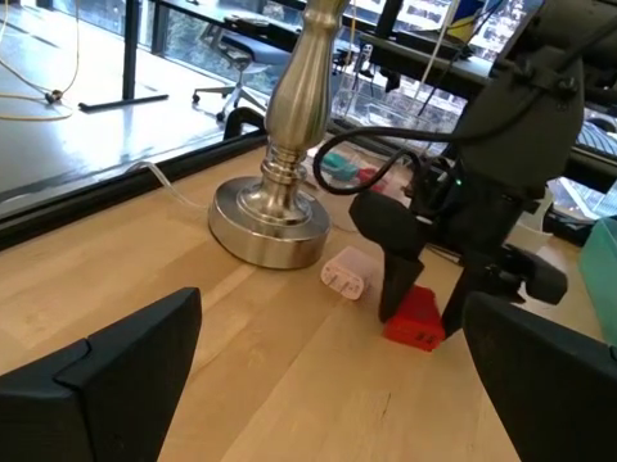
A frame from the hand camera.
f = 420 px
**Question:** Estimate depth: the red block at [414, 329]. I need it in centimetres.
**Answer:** About 35.5 centimetres.

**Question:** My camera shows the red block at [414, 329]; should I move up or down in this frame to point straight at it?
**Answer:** Down.

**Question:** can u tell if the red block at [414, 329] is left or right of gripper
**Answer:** Right.

